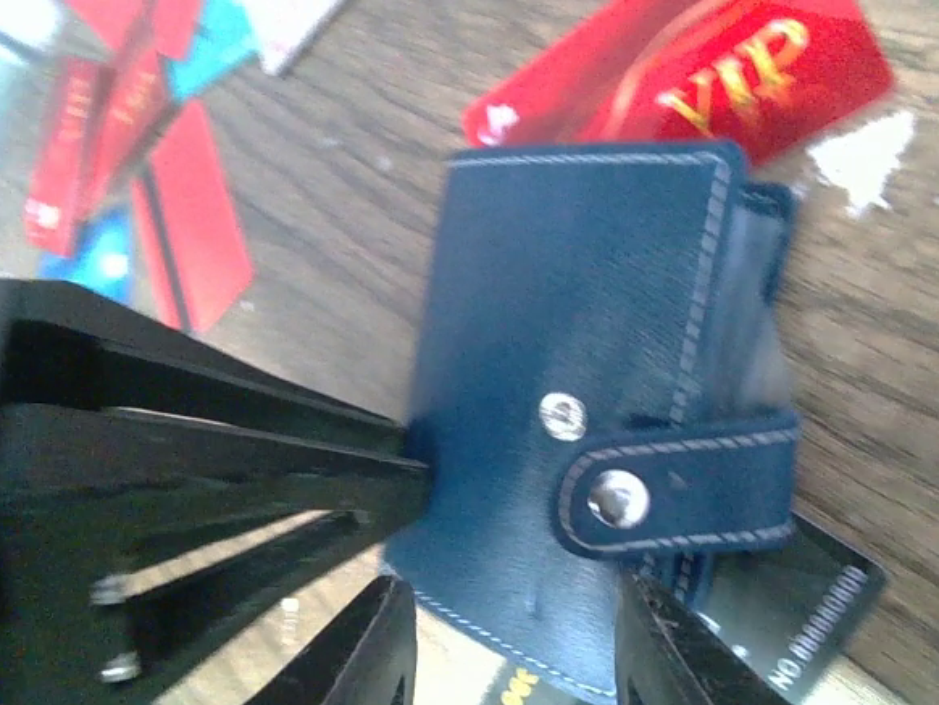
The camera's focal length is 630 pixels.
(1) lateral offset of the red VIP credit card seen at 759,73 from the gripper fingers, in centimeters?
Solution: right 4.9 centimetres
(2) lateral offset of the navy card holder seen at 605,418 from the gripper fingers, in centimeters?
Solution: right 1.7 centimetres
(3) lateral offset of the blue VIP card seen at 225,41 from the gripper fingers, in centimeters?
Solution: left 10.7 centimetres
(4) Would the red VIP credit card seen at 759,73 remain out ahead of the end effector after it moves 3 centimetres forward? Write 1 for yes and 0 for no.
Solution: 1
